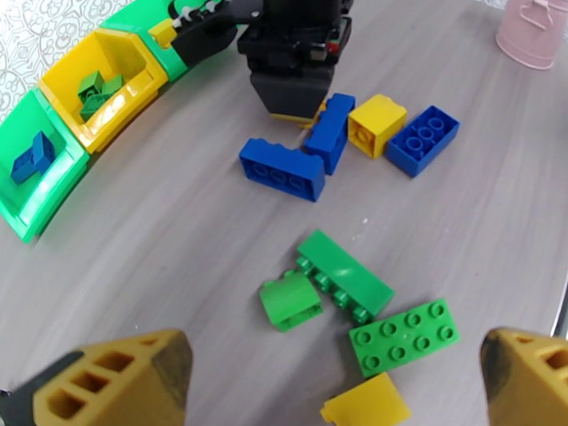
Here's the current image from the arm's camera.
In the end effector frame, the vertical misalignment between the approach axis and the pink cup @ (536, 17) is 13.5cm up.
Centering the tool tip on the small green block @ (388, 344) calls for a sideways translation of 3.3cm right.
Viewed through the wrist-mounted camera, the small yellow brick @ (376, 121) is displaced vertically from the gripper's boresight by 1.4cm up.
The distance separating the long green brick @ (360, 293) from the fingertips is 9.9cm.
In the gripper's forward direction, the gap from the tips to the small yellow brick @ (376, 121) measures 19.8cm.
